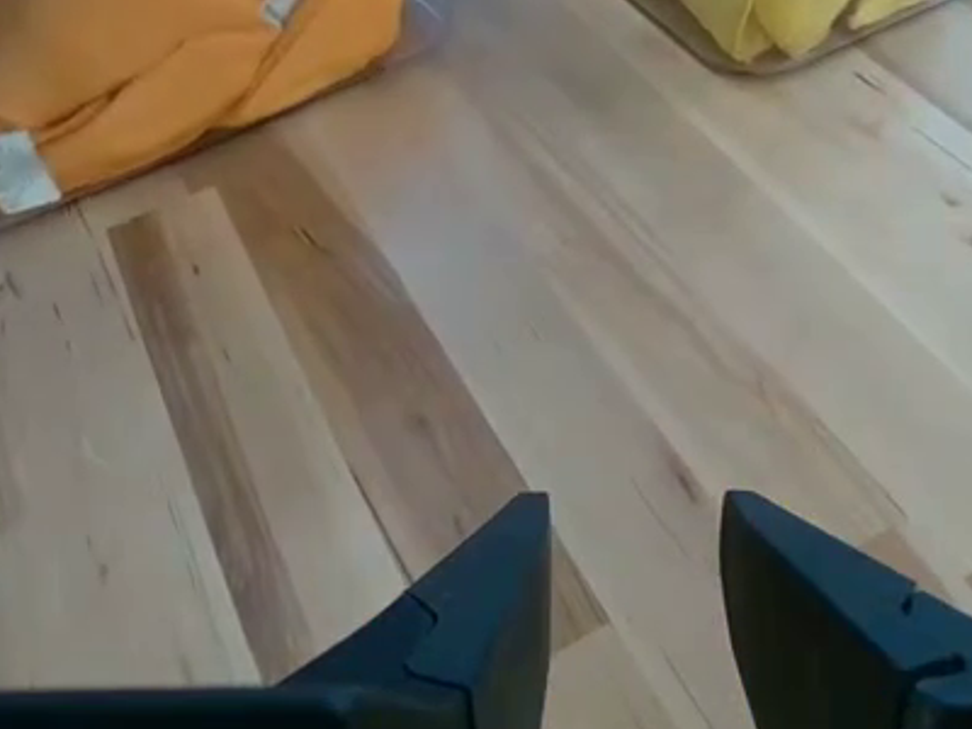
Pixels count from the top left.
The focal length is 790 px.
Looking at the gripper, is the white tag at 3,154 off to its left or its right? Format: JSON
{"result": "left"}
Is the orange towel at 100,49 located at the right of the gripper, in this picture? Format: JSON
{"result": false}
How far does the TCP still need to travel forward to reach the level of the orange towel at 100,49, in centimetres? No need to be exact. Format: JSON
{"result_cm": 22}
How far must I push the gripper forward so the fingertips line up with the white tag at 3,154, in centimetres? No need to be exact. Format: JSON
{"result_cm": 21}
